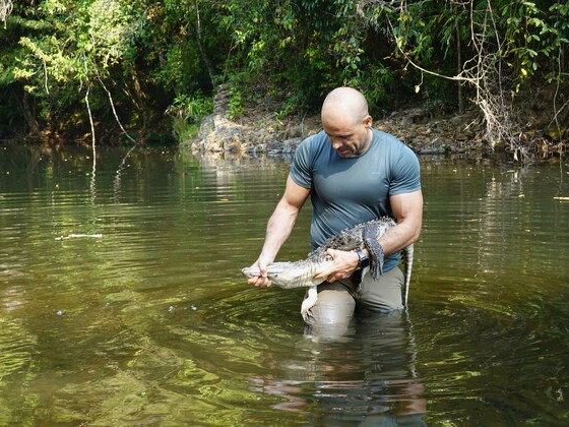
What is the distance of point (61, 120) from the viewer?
3944 centimetres

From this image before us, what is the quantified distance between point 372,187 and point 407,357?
3.50ft

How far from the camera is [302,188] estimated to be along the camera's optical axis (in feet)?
19.2

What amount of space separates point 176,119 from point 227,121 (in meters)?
4.24

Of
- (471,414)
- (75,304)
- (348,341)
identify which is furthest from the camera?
(75,304)

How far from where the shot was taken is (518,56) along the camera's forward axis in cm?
1535

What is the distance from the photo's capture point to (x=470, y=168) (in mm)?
17160

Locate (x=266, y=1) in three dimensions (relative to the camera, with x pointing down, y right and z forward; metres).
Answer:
(-5.13, -0.43, 21.64)

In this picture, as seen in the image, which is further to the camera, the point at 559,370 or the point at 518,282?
the point at 518,282

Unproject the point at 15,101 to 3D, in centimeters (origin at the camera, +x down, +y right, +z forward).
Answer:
(-506, -1210, 4029)

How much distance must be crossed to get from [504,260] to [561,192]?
4731 mm

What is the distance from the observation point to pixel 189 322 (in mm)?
6444

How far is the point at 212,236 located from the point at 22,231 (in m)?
2.59

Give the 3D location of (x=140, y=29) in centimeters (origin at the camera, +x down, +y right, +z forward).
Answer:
(-608, -477, 2967)

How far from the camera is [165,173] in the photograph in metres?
19.3

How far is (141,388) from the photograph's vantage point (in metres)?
4.90

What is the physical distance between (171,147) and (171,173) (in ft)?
37.9

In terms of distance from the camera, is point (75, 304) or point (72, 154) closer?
point (75, 304)

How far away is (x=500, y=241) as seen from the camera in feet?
31.0

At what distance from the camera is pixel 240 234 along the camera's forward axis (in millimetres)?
10447

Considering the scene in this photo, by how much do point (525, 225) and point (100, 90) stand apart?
89.9 ft

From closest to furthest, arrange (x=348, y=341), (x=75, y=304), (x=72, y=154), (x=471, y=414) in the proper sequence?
(x=471, y=414) < (x=348, y=341) < (x=75, y=304) < (x=72, y=154)

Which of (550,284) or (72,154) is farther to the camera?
(72,154)
